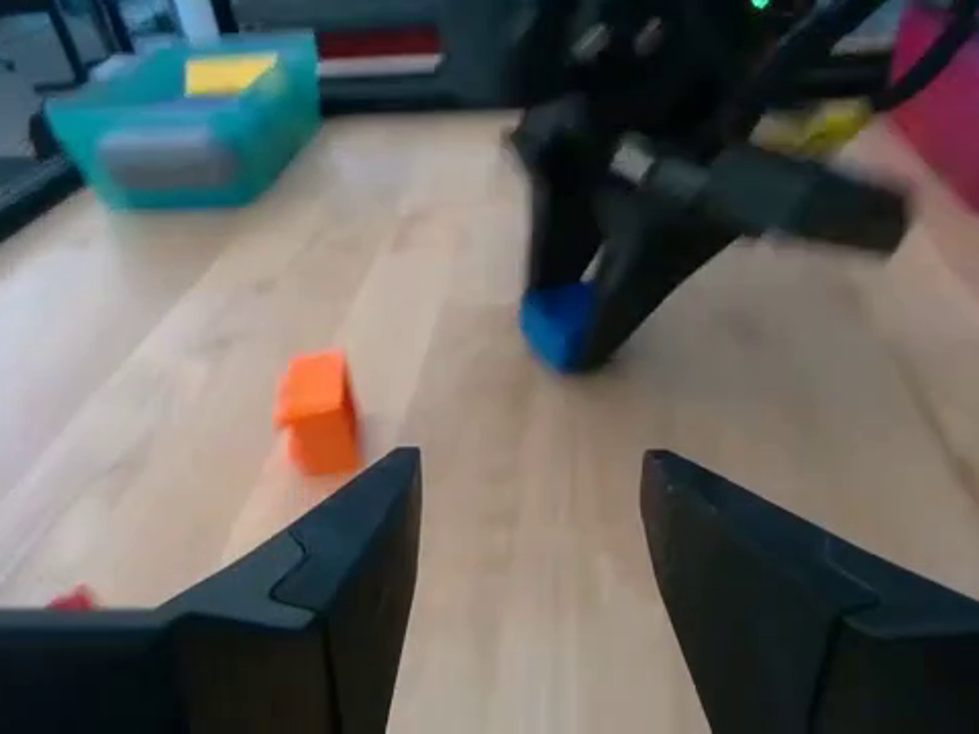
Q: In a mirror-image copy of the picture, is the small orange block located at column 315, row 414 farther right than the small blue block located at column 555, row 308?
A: yes
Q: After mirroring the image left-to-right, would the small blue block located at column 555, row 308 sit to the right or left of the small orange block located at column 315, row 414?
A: left
